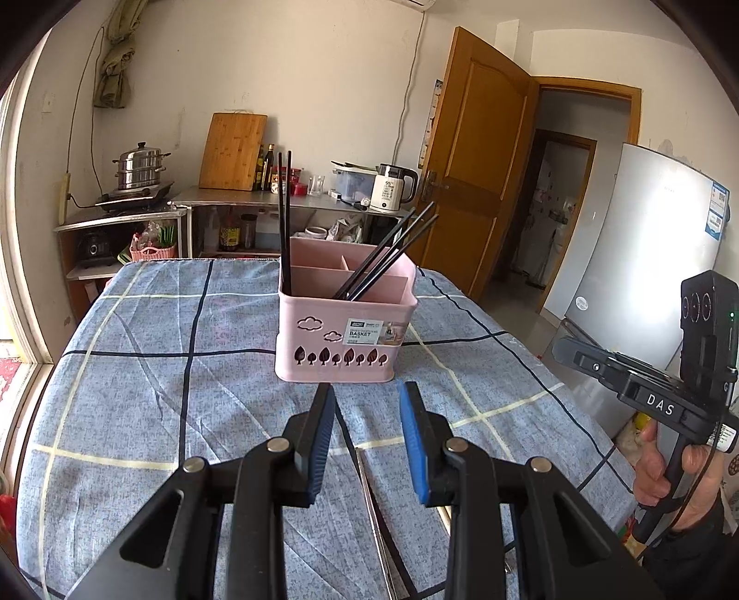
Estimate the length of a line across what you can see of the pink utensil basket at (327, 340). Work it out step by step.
True span ≈ 16.8 cm
Opposite edges: (343, 382), (350, 243)
Apparent span = √((350 − 343)² + (382 − 243)²) = 139 px
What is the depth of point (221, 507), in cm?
6.2
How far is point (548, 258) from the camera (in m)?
3.430
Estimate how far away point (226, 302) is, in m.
0.414
